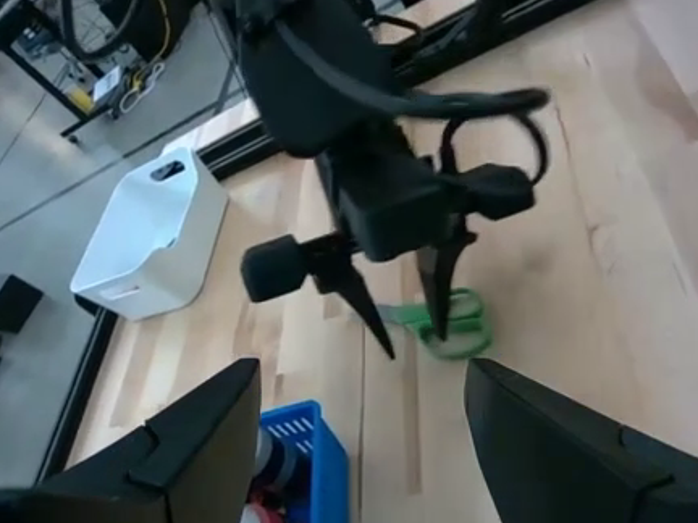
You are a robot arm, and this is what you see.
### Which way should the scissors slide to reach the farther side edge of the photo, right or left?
left

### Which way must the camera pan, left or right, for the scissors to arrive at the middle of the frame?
right

